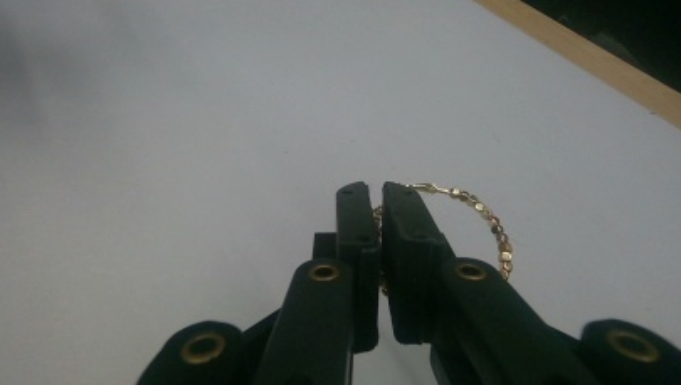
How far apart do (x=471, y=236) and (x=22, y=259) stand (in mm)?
210

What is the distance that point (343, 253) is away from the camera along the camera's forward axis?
0.255 feet

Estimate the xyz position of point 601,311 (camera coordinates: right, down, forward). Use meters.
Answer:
(0.124, 0.057, 0.175)

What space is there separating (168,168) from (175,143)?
0.064 feet

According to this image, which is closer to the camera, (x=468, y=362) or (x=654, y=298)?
(x=468, y=362)

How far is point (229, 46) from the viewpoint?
0.28 metres

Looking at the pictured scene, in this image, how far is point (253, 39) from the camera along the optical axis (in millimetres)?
284

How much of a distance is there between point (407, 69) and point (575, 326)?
0.20m

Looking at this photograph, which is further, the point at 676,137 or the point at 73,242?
the point at 676,137

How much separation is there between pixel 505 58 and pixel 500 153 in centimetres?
12.3

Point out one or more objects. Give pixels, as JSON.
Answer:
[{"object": "gold bracelet", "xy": [490, 216]}]

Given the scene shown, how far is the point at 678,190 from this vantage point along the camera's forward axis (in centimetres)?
23.3

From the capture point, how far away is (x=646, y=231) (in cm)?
21.0

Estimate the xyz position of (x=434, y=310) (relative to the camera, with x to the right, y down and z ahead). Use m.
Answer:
(0.019, 0.024, 0.076)

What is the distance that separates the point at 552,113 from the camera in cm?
26.9

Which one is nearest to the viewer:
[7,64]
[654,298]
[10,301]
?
[10,301]

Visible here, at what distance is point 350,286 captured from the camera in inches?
2.67

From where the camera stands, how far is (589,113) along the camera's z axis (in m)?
0.28
